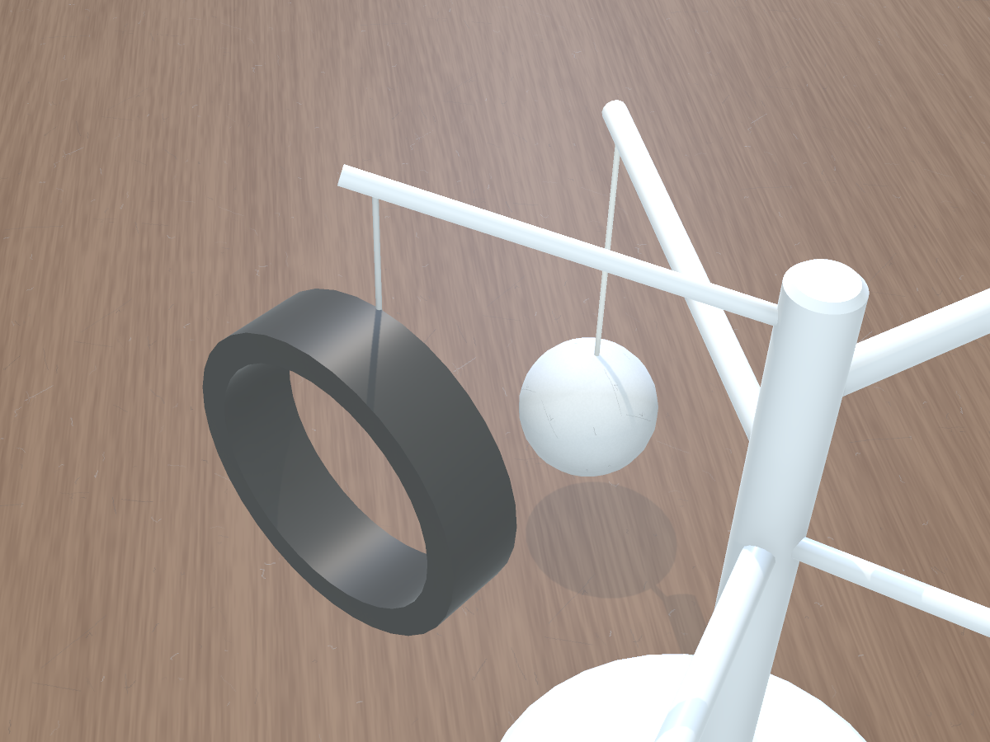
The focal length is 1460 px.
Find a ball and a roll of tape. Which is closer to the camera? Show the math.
Ball: pixel (588, 407), depth ≈ 56.8 cm
Roll of tape: pixel (404, 428), depth ≈ 34.6 cm
Depths: 34.6 < 56.8
Closer: roll of tape
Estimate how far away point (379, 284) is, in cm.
35.9
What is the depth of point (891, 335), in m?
0.375
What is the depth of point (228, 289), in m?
0.746
